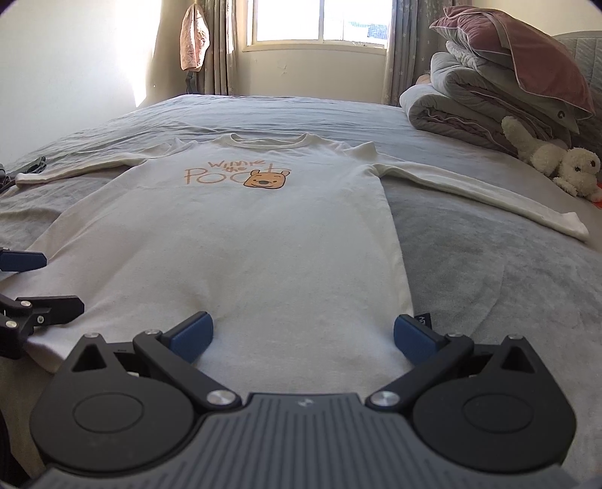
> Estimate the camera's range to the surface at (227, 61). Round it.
2.1 m
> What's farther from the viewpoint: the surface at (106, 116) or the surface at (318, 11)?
The surface at (318, 11)
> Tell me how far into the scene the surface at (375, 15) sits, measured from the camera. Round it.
1.9 m
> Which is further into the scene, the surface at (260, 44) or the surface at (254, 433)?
The surface at (260, 44)
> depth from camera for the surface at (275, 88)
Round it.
2.4 m
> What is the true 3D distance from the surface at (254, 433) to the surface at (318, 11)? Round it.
3.0 m
